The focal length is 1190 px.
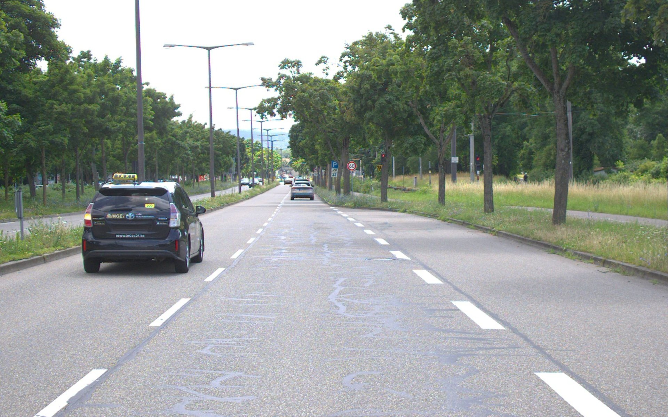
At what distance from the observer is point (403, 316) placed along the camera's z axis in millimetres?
13909

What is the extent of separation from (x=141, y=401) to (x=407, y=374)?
7.76ft

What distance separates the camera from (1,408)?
8152 millimetres

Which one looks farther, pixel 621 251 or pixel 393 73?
pixel 393 73

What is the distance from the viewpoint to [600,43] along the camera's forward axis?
3550 centimetres

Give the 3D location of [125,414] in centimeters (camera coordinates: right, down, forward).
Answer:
(-138, 139, 795)

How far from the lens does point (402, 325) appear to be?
508 inches

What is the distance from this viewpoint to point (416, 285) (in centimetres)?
1829

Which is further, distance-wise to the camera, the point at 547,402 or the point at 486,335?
the point at 486,335

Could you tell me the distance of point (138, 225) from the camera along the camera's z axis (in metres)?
18.8

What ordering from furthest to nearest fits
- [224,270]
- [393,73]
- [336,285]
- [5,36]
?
1. [393,73]
2. [5,36]
3. [224,270]
4. [336,285]

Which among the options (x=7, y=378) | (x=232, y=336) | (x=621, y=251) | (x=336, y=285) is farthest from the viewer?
(x=621, y=251)

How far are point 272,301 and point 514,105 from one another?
31373 millimetres

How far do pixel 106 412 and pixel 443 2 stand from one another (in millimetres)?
28661

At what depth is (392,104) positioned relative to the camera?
65.6 metres

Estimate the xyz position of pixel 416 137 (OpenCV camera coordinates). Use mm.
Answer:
(4767, -3711, 66711)

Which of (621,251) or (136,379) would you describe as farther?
(621,251)

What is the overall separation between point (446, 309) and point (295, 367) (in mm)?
4945

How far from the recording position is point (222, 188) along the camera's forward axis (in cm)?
7458

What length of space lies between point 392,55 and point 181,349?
56.1m

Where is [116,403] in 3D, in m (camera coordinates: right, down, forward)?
(-1.51, 1.39, 8.33)

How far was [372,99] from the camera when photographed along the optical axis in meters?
66.3

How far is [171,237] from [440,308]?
18.7ft
